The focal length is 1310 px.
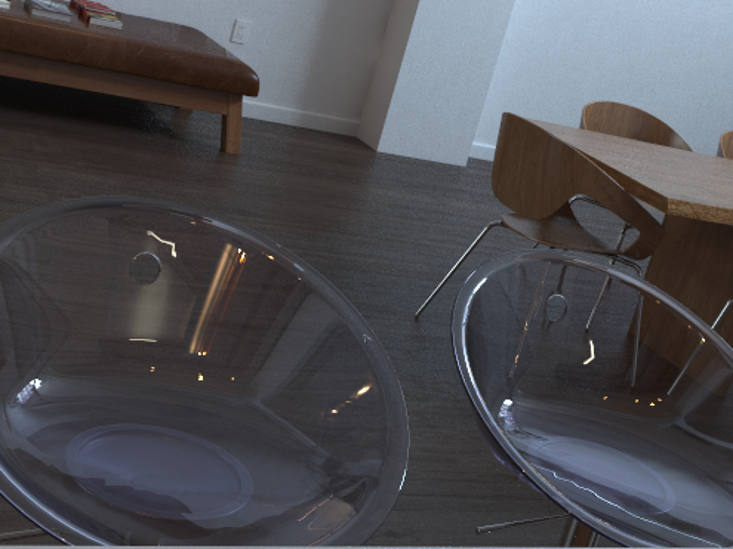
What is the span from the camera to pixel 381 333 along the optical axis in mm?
4511

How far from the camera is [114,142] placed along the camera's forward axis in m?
5.99

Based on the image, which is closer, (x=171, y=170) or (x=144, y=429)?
(x=144, y=429)

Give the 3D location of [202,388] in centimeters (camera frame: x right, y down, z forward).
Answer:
(-20, 14, 162)

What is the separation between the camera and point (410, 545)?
3.15 meters

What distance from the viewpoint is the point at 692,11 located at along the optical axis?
832 cm

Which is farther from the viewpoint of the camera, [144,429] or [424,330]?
[424,330]

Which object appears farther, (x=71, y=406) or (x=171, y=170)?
(x=171, y=170)

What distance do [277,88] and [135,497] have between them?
6.11 metres

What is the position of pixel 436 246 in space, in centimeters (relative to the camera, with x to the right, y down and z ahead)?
(31, -13, 580)

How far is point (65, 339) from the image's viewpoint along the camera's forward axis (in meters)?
1.55

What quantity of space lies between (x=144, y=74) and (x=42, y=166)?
3.06ft

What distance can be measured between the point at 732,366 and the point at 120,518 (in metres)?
0.97

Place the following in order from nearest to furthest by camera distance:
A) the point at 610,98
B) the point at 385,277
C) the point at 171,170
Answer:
1. the point at 385,277
2. the point at 171,170
3. the point at 610,98

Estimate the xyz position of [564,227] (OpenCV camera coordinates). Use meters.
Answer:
(0.72, -0.17, 4.76)

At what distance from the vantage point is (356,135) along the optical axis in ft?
25.1

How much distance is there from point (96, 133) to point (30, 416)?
474cm

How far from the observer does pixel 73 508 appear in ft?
4.31

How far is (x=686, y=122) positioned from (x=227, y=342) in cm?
746

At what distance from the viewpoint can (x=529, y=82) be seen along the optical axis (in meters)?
8.02

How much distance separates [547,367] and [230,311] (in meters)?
0.53

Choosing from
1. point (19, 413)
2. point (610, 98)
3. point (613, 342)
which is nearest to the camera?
point (19, 413)

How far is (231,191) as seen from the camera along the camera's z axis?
5.74 metres
